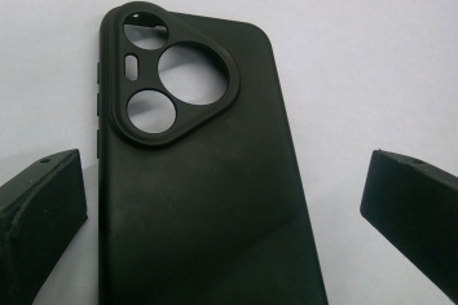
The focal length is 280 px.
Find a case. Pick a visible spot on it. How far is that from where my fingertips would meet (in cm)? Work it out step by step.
Where the fingertips would meet: pixel (217, 160), depth ≈ 11.2 cm
Case: pixel (197, 213), depth ≈ 9.8 cm
Forward = object depth − fingertip depth = 9.8 − 11.2 = -1.4 cm
Right of the fingertips ≈ -0.8 cm
Down from the fingertips ≈ 1.8 cm
Straight-line distance = √(forward² + right² + down²) = √((-1.4)² + (-0.8)² + 1.8²) = 2.4 cm
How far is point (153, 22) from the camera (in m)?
0.120
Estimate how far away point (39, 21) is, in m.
0.115
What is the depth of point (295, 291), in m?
0.098
